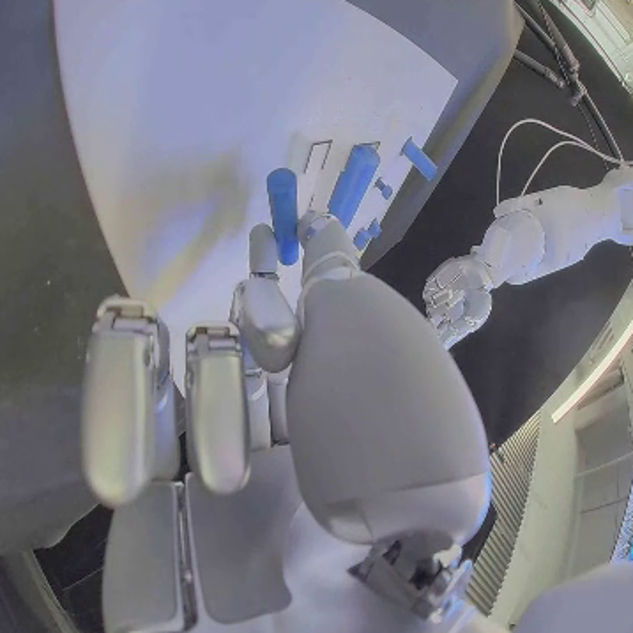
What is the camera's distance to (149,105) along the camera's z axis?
5.8 centimetres

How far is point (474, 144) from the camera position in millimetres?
531

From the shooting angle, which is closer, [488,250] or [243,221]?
[243,221]

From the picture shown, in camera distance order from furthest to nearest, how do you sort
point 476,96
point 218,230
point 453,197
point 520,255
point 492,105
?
1. point 453,197
2. point 492,105
3. point 476,96
4. point 520,255
5. point 218,230

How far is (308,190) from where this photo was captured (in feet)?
0.51

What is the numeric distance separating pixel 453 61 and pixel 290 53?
244 mm

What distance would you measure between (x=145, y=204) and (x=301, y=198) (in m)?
0.10

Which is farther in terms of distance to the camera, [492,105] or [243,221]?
[492,105]

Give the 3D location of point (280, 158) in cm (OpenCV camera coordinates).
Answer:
(-2.1, -7.6, 12.9)

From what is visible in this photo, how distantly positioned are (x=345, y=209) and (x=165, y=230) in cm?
13.0

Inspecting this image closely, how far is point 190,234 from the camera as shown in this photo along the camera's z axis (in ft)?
0.38

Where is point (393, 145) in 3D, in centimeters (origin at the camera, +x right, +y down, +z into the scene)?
(8.5, -14.7, 22.4)

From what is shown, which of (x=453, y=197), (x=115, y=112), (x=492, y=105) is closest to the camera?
(x=115, y=112)

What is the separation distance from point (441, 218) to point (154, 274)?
795 mm

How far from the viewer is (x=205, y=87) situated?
0.07 meters

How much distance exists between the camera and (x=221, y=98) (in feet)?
0.26

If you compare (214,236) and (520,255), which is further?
(520,255)

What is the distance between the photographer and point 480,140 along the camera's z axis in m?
0.52

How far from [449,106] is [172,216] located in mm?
394

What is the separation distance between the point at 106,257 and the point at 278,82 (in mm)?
107

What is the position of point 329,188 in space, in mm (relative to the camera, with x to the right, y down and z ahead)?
(11, -80, 174)

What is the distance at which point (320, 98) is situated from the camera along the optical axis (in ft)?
0.38

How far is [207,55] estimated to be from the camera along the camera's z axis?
0.06 m
